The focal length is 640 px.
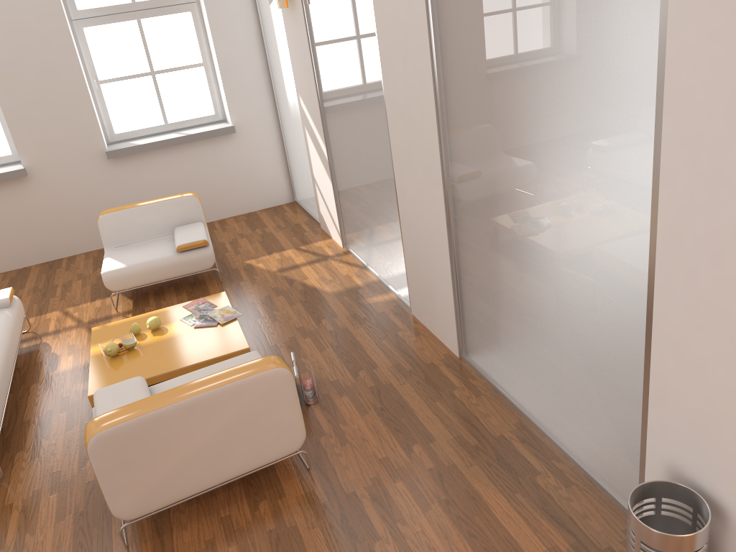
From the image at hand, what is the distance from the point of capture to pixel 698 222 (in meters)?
1.87

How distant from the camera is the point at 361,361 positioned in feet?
13.3

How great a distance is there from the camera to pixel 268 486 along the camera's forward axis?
10.2ft

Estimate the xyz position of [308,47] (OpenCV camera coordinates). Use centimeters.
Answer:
(-48, -185, 518)

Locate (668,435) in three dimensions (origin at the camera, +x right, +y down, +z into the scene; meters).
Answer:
(1.07, 0.57, 2.26)

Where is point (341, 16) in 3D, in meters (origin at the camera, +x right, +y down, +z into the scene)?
(-0.18, -1.75, 4.30)

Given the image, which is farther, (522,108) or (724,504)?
(522,108)

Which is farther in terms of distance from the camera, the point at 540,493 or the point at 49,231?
the point at 49,231

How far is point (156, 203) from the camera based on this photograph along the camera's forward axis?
18.8 feet

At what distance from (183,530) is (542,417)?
1.79m

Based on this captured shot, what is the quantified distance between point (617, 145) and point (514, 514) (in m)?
1.60

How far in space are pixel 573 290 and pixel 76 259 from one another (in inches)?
221

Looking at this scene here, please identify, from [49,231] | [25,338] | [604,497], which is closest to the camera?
[604,497]

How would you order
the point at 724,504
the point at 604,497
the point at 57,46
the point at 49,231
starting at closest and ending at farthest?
the point at 724,504, the point at 604,497, the point at 57,46, the point at 49,231

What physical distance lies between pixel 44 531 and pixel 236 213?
463 centimetres

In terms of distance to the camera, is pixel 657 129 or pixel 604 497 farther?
pixel 604 497

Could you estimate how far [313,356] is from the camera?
13.7ft

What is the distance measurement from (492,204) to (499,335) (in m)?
0.73

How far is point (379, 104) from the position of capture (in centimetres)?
409

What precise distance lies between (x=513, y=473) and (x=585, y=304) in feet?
3.04

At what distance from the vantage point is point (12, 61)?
19.7 ft

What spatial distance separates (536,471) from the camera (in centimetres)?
296

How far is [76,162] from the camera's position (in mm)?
6495
